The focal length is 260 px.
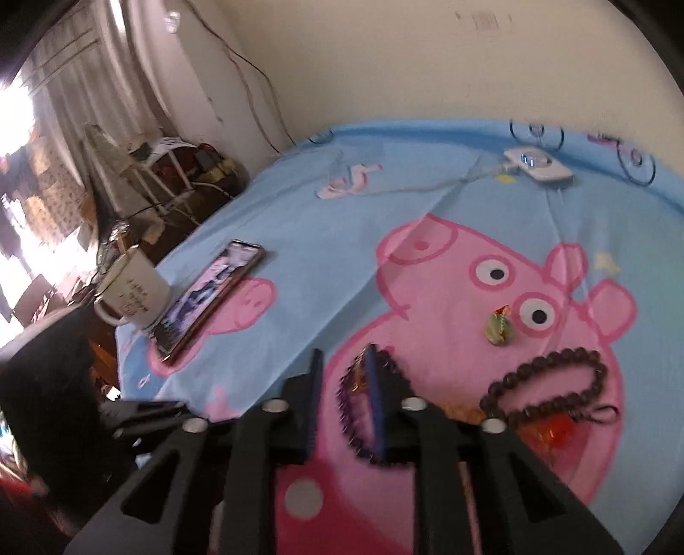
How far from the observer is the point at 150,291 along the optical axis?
281mm

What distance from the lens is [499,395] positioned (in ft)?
0.357

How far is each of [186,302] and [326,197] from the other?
8.62 inches

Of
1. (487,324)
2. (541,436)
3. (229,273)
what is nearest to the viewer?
(541,436)

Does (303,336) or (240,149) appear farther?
(240,149)

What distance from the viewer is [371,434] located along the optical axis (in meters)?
0.122

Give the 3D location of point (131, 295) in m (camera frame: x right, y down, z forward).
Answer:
(-0.271, 0.004, 0.255)

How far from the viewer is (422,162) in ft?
1.044

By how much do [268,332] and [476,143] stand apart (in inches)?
14.40

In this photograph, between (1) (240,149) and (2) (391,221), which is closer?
(2) (391,221)

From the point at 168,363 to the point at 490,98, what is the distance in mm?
537

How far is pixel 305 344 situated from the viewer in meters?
0.176

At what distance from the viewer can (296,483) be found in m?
0.114

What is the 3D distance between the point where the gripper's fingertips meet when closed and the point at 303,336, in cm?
6.0

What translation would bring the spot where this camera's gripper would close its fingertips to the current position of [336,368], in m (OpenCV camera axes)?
(-0.006, 0.010, 0.028)

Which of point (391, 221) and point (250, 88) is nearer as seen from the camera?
point (391, 221)

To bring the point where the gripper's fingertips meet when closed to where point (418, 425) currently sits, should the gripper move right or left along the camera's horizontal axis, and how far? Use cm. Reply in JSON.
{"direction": "right", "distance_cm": 2.1}

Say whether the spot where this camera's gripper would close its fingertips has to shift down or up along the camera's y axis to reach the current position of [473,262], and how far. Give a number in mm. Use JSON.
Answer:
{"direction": "up", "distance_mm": 59}

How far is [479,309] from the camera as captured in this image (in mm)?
149

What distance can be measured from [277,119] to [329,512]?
2.503 feet

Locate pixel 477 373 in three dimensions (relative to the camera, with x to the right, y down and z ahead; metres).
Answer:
(0.072, 0.044, 0.123)

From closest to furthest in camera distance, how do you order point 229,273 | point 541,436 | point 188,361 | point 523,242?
point 541,436 → point 523,242 → point 188,361 → point 229,273

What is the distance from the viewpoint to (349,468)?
4.44 inches

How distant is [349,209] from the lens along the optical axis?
286 millimetres

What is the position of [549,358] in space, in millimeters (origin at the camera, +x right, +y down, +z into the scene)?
(111, 36, 107)

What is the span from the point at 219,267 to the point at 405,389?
0.269 meters

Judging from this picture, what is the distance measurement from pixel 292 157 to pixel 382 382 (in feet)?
1.898
